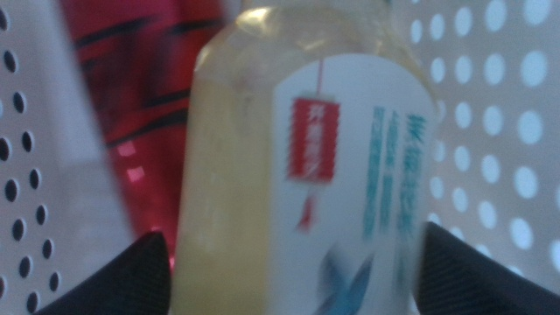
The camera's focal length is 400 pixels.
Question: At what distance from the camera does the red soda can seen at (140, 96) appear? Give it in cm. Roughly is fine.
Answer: 17 centimeters

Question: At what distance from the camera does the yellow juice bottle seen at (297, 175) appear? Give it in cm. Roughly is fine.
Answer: 9 centimeters

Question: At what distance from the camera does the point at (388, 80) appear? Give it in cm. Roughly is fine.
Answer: 10 centimeters

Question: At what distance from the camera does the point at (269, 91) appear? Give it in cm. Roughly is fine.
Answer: 9 centimeters

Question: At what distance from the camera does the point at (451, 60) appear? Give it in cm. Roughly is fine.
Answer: 19 centimeters

